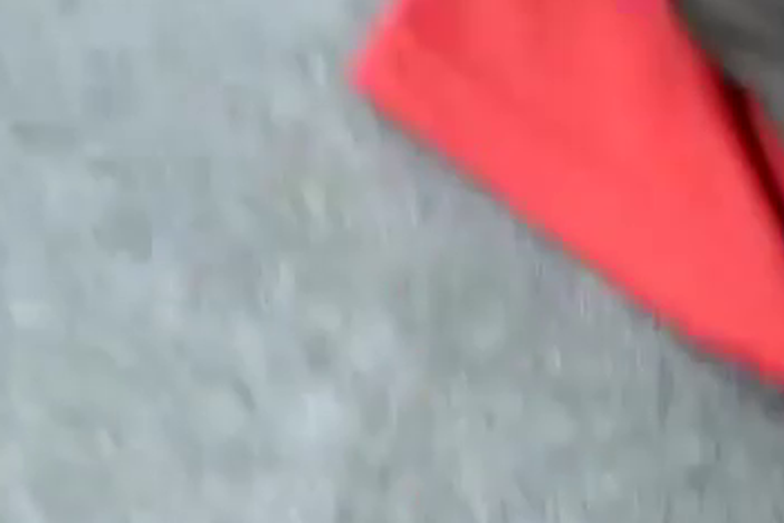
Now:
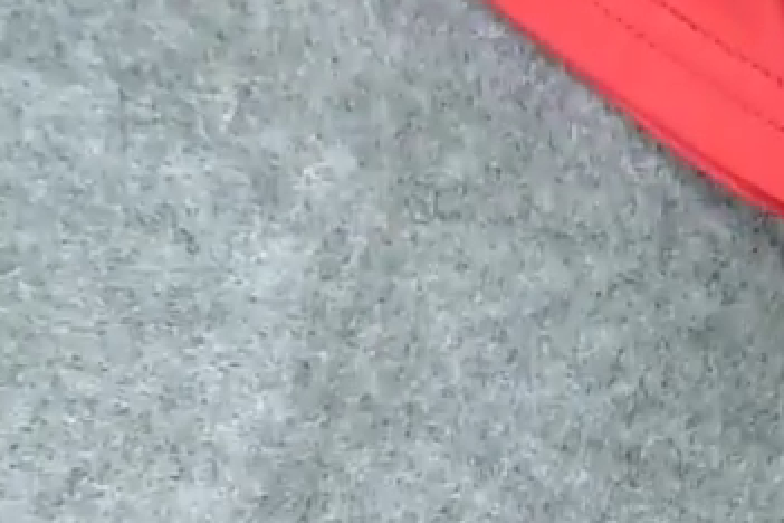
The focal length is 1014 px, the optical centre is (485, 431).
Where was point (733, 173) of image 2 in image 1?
[720, 339]
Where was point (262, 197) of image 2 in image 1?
[314, 362]
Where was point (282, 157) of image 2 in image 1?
[333, 328]
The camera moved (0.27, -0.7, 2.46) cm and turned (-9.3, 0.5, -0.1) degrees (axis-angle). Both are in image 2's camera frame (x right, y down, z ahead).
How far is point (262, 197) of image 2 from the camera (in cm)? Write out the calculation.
Match in image 1: (314, 362)
Lens distortion: small
Without the rotation = (314, 362) rotated by (9.3, -0.5, 0.1) degrees = (301, 193)
Parallax in x = 301 - 262 = 39 px
Pixels from centre = 301 - 485 = -184 px
Depth = (focal length · move right - pixels from centre · move ahead) / parallax = (1014 · 0.27 - (-184) · 2.46) / 39 = (273.78 - (-452.64)) / 39 = 726.42 / 39 = 18.6 cm
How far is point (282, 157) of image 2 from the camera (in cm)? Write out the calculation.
Match in image 1: (333, 328)
Lens distortion: small
Without the rotation = (333, 328) rotated by (9.3, -0.5, 0.1) degrees = (319, 157)
Parallax in x = 319 - 282 = 37 px
Pixels from centre = 319 - 485 = -166 px
Depth = (focal length · move right - pixels from centre · move ahead) / parallax = (1014 · 0.27 - (-166) · 2.46) / 37 = (273.78 - (-408.36)) / 37 = 682.14 / 37 = 18.4 cm
